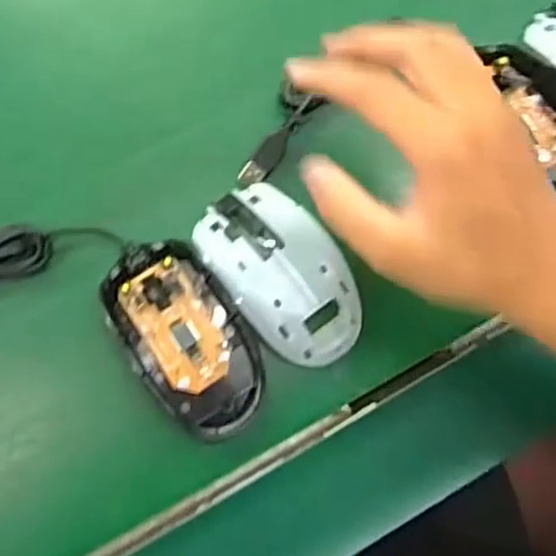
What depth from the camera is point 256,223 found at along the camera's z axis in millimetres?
349

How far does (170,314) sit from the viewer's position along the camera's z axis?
346 millimetres

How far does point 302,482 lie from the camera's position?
362 mm

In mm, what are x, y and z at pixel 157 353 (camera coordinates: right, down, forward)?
(-65, 38, 340)

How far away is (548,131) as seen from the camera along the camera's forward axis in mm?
395

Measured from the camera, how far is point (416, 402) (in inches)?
14.79

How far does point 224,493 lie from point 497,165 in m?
0.205

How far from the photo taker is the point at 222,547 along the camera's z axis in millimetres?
343

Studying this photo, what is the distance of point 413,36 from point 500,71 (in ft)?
0.409

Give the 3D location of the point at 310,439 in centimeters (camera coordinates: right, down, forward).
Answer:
(1.3, 8.0, 35.5)

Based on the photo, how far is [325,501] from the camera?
1.184 ft

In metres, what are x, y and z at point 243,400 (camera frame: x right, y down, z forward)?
(-0.020, 0.061, 0.347)

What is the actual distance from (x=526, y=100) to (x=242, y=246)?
0.624ft

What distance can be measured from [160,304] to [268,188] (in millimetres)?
90

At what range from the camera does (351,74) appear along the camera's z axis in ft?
0.920

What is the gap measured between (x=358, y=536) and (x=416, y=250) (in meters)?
0.161

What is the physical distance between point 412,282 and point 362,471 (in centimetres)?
13.0

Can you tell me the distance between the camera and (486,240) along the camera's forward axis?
0.270 m
